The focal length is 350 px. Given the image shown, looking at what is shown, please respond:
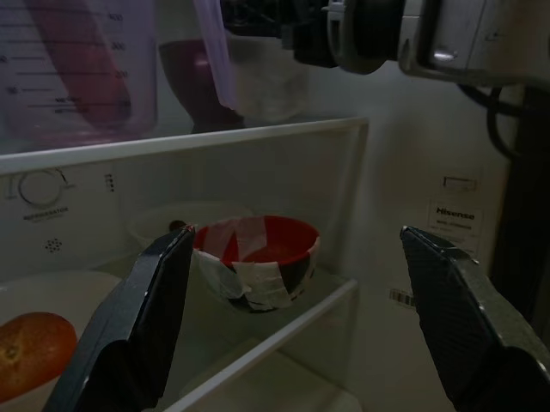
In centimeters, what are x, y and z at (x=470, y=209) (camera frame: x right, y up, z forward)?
(16.6, -0.2, 29.0)

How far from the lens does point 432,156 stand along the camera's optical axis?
301mm

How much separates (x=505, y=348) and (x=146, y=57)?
23.0 cm

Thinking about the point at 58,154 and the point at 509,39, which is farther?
the point at 58,154

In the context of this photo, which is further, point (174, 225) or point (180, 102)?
point (174, 225)

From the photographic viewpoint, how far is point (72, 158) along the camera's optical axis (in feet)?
0.521

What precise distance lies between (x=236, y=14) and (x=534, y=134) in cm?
22.6

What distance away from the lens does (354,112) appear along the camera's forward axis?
13.54 inches

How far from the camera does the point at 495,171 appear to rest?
27.2 centimetres

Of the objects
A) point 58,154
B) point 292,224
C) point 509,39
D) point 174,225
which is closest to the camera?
point 509,39

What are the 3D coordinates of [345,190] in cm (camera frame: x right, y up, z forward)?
(7.6, 1.7, 37.3)

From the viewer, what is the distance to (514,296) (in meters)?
0.282

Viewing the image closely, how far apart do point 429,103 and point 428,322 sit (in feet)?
0.839

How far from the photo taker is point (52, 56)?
6.83 inches

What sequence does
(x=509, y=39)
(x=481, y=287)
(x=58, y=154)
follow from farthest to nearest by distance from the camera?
(x=58, y=154)
(x=509, y=39)
(x=481, y=287)

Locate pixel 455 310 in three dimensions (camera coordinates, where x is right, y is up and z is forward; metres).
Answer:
(0.040, -0.023, 0.075)

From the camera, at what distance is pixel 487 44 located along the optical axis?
0.127 meters

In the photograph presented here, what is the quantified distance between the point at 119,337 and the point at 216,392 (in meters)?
0.222

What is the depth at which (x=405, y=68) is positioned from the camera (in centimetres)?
16.3

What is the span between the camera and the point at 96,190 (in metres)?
0.438

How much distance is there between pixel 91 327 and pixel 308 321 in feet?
0.921

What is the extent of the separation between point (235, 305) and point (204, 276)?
0.126 feet

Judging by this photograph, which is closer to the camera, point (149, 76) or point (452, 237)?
point (149, 76)
